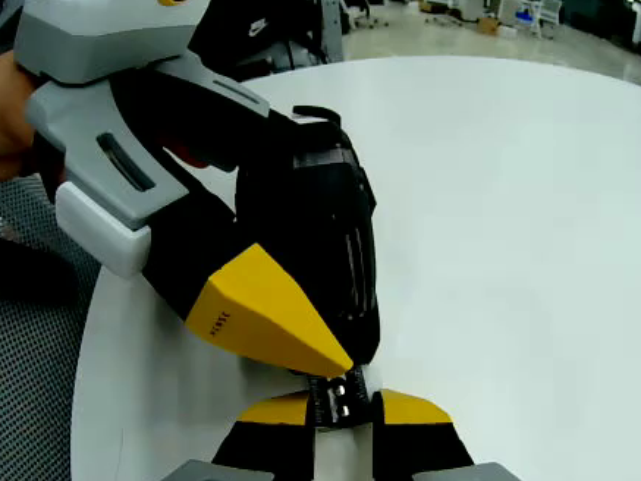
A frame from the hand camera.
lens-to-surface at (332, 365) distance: 9 cm
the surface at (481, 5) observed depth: 271 cm
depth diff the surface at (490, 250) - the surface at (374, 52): -216 cm
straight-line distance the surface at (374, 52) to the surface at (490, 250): 274 cm
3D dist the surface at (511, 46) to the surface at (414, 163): 359 cm
